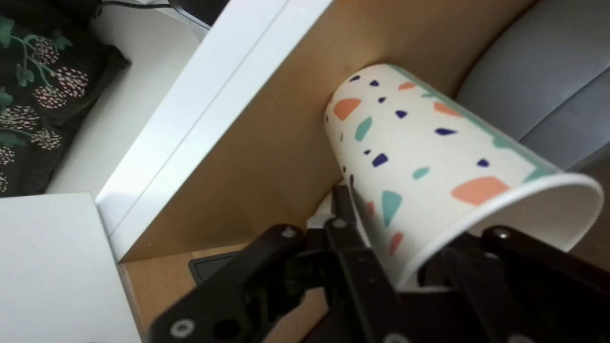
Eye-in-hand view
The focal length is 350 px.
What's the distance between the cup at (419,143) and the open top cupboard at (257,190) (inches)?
The distance is about 5.3 inches.
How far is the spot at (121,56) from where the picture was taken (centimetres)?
About 87.7 centimetres from the camera.
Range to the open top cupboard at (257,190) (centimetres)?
Close to 24.1 centimetres.
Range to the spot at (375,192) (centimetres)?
Close to 14.1 centimetres.
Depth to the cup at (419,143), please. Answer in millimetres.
134 millimetres.
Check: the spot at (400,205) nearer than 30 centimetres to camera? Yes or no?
Yes
